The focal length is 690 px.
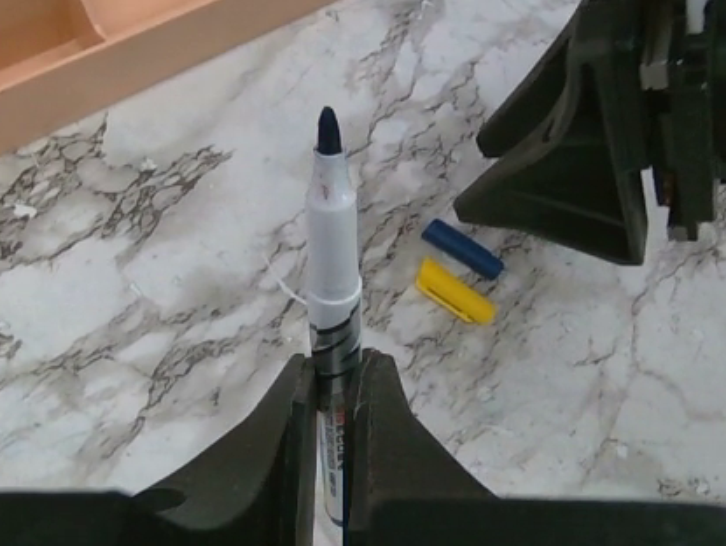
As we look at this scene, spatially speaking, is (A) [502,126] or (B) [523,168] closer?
(B) [523,168]

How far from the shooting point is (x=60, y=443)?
262 mm

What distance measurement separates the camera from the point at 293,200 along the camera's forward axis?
32.3 cm

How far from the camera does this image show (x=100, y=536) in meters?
0.034

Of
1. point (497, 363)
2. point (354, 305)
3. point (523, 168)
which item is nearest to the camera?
point (354, 305)

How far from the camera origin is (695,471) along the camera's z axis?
1.079ft

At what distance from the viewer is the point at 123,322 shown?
0.283 meters

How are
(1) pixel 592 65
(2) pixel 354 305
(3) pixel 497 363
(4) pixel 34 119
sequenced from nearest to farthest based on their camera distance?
(2) pixel 354 305 < (1) pixel 592 65 < (4) pixel 34 119 < (3) pixel 497 363

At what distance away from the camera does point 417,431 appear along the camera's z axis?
0.100m

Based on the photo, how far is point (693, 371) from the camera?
0.348m

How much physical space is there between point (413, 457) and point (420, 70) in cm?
30.9

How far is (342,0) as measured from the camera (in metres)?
0.371

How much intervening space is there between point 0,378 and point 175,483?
21.9 centimetres

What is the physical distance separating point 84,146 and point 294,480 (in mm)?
262

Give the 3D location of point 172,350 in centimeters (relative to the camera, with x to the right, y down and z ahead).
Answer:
(-7.9, 3.2, 28.5)

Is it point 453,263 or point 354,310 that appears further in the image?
point 453,263

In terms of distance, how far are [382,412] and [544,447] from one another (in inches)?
8.98

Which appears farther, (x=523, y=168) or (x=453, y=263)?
(x=453, y=263)

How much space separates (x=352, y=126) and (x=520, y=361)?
0.142 metres

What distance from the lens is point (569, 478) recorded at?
0.310 m

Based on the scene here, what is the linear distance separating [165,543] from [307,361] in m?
0.101

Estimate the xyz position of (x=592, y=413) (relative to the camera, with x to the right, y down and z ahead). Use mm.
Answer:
(110, 67, 325)

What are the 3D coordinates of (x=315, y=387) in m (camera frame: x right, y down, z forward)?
(-0.009, 0.021, 0.125)
